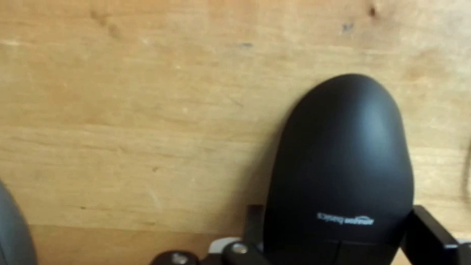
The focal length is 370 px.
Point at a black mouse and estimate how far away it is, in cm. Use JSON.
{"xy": [338, 207], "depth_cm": 14.0}
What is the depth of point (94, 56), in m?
0.149
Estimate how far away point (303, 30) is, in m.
0.148
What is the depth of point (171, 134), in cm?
16.2
